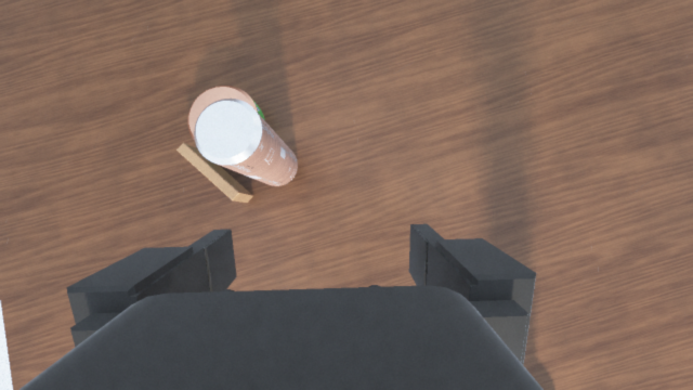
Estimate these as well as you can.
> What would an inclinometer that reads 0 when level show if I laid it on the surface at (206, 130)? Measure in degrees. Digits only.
0
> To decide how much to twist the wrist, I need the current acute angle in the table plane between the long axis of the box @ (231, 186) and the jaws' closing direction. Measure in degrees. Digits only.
42
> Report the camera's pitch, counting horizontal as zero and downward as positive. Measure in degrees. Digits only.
85
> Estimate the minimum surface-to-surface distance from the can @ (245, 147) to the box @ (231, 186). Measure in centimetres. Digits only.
2.3
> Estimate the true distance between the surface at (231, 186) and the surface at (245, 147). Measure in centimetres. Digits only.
11.1
